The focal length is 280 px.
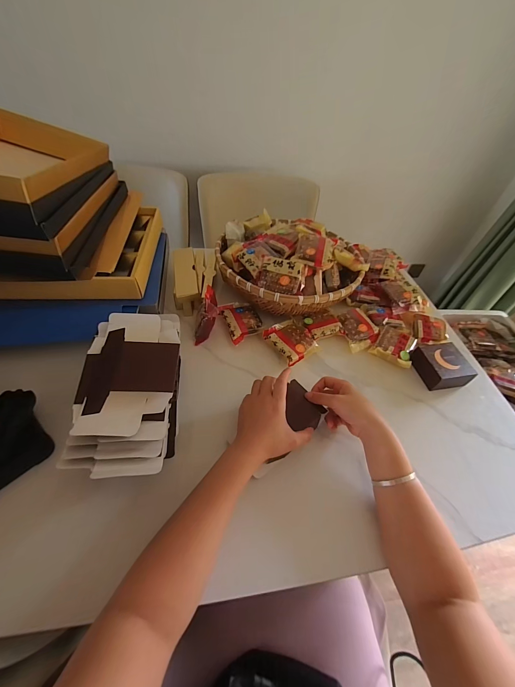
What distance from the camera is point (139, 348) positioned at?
0.454m

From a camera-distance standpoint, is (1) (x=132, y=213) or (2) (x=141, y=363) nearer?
(2) (x=141, y=363)

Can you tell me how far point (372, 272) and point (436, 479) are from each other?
49.2 cm

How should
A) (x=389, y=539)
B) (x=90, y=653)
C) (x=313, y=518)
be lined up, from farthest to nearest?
(x=313, y=518) > (x=389, y=539) > (x=90, y=653)

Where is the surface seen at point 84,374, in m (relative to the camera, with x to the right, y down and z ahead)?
(-0.262, 0.047, 0.430)

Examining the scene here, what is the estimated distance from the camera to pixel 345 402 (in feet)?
1.489

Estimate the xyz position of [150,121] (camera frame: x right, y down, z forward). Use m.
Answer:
(-0.622, -1.293, 1.647)

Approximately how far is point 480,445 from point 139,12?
2.064 metres

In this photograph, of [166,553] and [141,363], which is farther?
[141,363]

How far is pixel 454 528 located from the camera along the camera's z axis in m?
0.435

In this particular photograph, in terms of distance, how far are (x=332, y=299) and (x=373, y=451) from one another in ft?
1.020

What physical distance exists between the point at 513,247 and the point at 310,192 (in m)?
0.821

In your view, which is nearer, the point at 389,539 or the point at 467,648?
the point at 467,648

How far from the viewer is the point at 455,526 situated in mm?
437

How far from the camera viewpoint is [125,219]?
68.1 centimetres

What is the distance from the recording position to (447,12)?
119.9cm

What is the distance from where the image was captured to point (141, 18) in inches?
51.01

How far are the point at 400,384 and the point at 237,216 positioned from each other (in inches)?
30.79

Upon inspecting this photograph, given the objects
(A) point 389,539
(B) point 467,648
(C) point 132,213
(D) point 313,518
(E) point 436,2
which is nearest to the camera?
(B) point 467,648

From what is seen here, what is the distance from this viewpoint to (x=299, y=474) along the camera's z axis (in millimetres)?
472

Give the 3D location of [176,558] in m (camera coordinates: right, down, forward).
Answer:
(-0.091, 0.241, 0.317)

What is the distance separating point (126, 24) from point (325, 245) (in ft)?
5.070

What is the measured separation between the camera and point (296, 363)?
604mm
